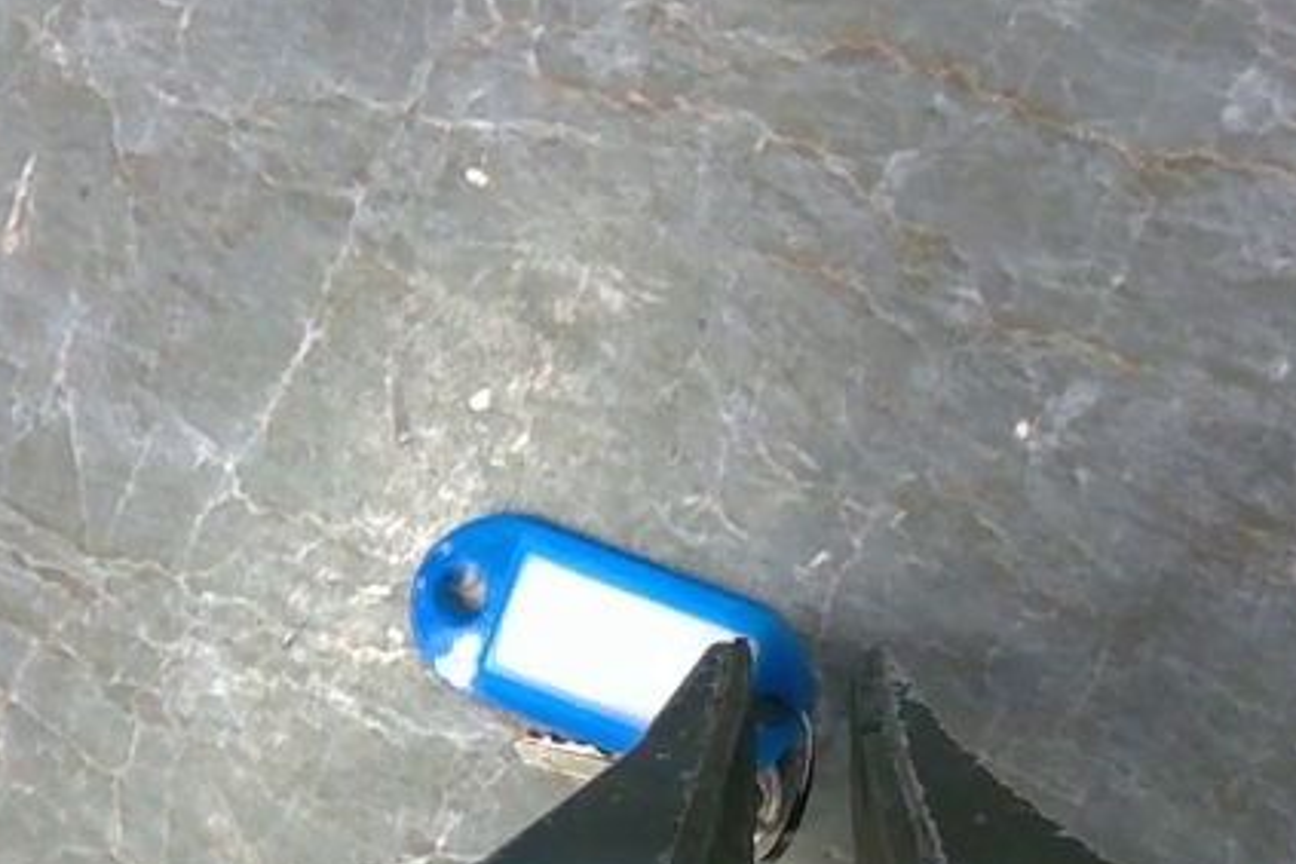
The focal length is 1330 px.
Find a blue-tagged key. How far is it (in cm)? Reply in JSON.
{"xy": [565, 629], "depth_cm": 15.5}
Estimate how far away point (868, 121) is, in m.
0.147
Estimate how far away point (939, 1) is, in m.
0.145
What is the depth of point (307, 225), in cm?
15.9
